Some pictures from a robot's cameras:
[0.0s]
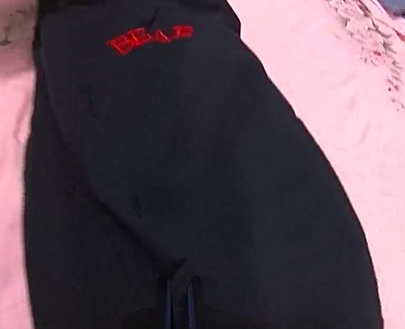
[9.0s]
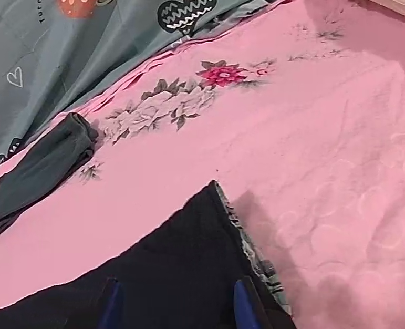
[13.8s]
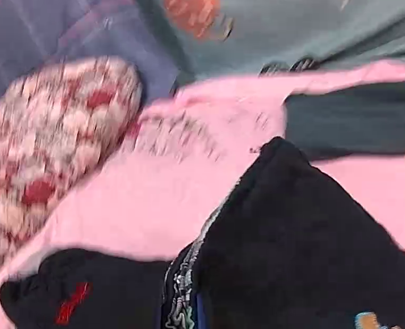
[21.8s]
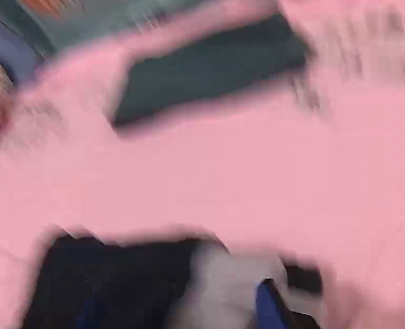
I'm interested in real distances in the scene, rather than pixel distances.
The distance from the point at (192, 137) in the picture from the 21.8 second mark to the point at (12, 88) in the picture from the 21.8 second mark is 623 mm.
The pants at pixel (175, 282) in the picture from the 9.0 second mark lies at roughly 200 mm from the camera.
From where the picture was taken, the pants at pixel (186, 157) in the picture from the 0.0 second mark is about 147 mm away.
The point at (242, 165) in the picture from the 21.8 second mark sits 288 mm from the camera.
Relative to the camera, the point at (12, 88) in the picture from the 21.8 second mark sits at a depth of 713 mm.
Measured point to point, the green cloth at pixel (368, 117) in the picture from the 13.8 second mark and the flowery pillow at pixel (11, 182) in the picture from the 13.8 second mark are 622 mm apart.
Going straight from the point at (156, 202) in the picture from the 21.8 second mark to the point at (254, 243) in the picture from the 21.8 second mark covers 111 mm.
